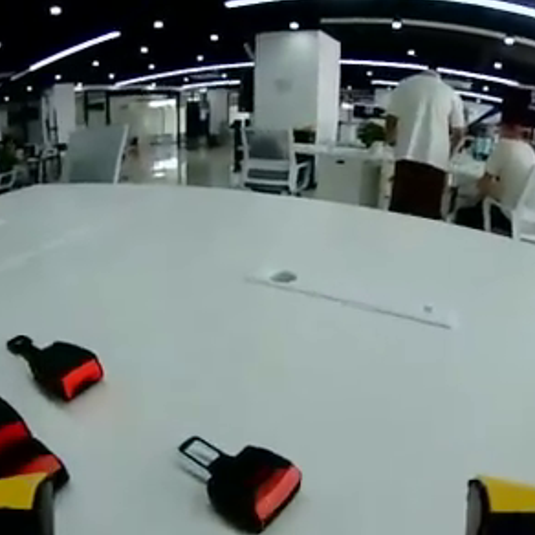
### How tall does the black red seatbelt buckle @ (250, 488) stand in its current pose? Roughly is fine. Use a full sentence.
The black red seatbelt buckle @ (250, 488) rises 3 cm from the table.

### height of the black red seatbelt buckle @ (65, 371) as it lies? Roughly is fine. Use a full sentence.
The black red seatbelt buckle @ (65, 371) rises 3 cm from the table.

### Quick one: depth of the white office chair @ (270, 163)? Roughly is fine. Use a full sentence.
The z-distance from the camera to the white office chair @ (270, 163) is 298 cm.

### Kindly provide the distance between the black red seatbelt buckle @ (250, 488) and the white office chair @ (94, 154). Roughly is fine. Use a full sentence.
The distance from the black red seatbelt buckle @ (250, 488) to the white office chair @ (94, 154) is 173 cm.

